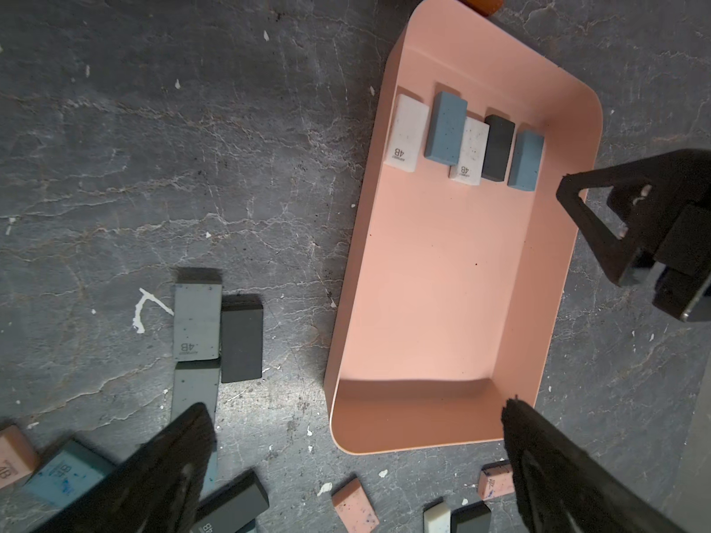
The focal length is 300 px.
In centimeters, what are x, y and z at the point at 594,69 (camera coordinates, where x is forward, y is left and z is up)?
(27.4, -22.7, 17.6)

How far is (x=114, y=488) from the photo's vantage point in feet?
0.214

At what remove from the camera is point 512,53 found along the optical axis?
0.198 metres

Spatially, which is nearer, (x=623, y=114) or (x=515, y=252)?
(x=515, y=252)

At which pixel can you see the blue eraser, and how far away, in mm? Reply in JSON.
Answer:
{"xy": [526, 159], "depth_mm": 246}

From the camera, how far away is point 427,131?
21.7 centimetres

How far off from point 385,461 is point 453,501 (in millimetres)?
100

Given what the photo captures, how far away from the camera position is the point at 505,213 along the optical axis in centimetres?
25.7

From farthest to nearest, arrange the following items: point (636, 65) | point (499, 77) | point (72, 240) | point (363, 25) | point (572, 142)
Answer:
point (636, 65) > point (572, 142) > point (499, 77) > point (363, 25) > point (72, 240)

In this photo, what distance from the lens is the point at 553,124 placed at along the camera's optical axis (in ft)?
0.827

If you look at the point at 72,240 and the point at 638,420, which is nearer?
the point at 72,240

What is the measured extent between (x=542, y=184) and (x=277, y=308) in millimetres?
246

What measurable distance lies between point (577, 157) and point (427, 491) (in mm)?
306

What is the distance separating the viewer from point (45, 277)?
0.512 ft

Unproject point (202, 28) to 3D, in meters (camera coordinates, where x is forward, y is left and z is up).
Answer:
(0.160, 0.084, 0.122)

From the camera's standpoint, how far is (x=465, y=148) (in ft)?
0.733

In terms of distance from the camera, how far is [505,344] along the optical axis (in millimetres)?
277

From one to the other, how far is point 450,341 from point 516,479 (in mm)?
171
